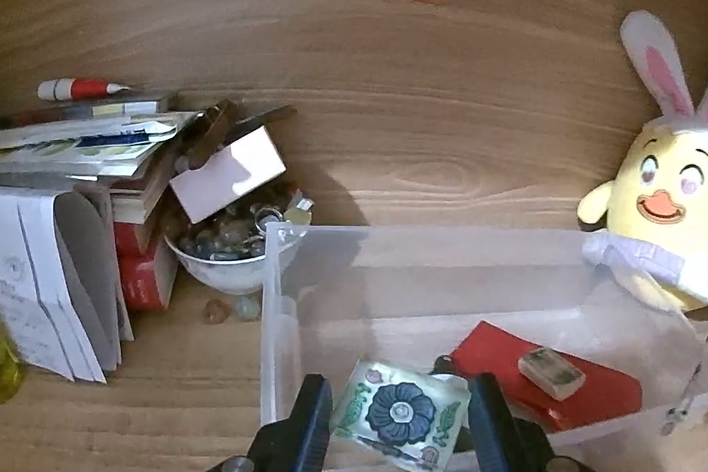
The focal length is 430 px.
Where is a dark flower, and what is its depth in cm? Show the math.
Pixel: (399, 411)
Edges: (366, 413), (435, 413)
Apparent span = 435 - 366 = 69 px
Actual span: about 1.9 cm
Depth = focal length * actual span / apparent span = 430 * 1.9 / 69 = 11.8 cm
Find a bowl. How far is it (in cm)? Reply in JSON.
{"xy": [234, 277], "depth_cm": 27.0}
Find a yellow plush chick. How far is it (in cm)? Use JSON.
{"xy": [682, 201], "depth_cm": 30.1}
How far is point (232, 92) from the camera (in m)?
0.289
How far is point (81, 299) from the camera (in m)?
0.190
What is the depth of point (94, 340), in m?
0.208
